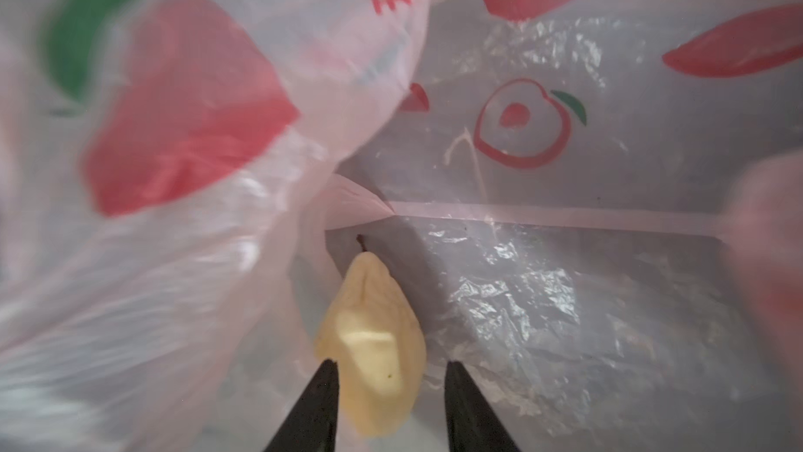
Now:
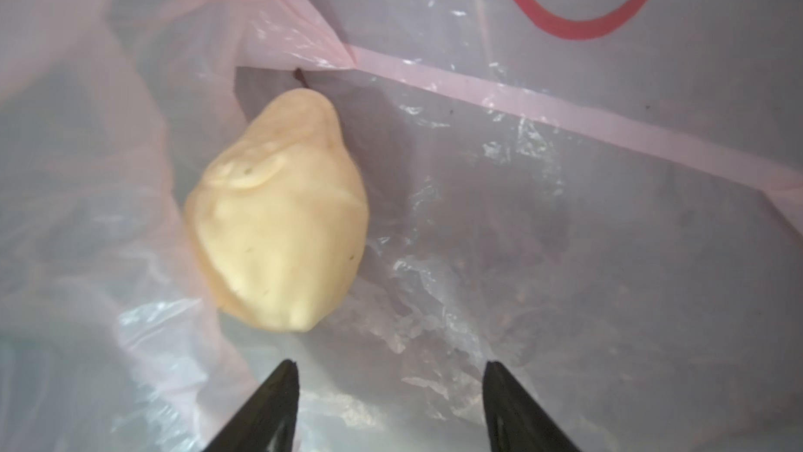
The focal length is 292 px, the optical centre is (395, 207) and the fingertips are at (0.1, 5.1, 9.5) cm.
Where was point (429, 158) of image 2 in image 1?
[459, 264]
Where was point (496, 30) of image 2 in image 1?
[485, 175]
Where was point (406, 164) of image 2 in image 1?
[444, 271]
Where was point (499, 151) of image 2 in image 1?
[507, 248]
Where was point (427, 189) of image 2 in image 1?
[463, 287]
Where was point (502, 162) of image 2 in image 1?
[511, 255]
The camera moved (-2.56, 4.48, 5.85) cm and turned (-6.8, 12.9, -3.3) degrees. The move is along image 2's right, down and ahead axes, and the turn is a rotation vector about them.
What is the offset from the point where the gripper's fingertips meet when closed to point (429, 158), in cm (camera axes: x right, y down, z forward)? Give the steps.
Same point in image 1: (459, 264)
Lens distortion: small, but non-square pixels can throw off triangulation
Depth ≈ 13.4 cm
Right of the camera ≈ 1.6 cm
Down from the camera ≈ -2.1 cm
From the fingertips = (right, down, depth) − fingertips = (1.6, -2.1, 13.4) − (0.1, 5.1, 9.5) = (1.5, -7.2, 3.9) cm
If I closed now, would that point be between the fingertips? no
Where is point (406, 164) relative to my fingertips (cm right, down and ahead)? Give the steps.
Same point in image 1: (444, 271)
Lens distortion: small, but non-square pixels can throw off triangulation
Depth ≈ 13.6 cm
Right of the camera = (x − centre x) × depth / focal length = (406 − 395) × 13.6 / 292 = 0.5 cm
Down from the camera = (y − centre y) × depth / focal length = (164 − 207) × 13.6 / 292 = -2.0 cm
From the fingertips = (right, down, depth) − fingertips = (0.5, -2.0, 13.6) − (0.1, 5.1, 9.5) = (0.4, -7.1, 4.1) cm
If I closed now, would that point be between the fingertips? no
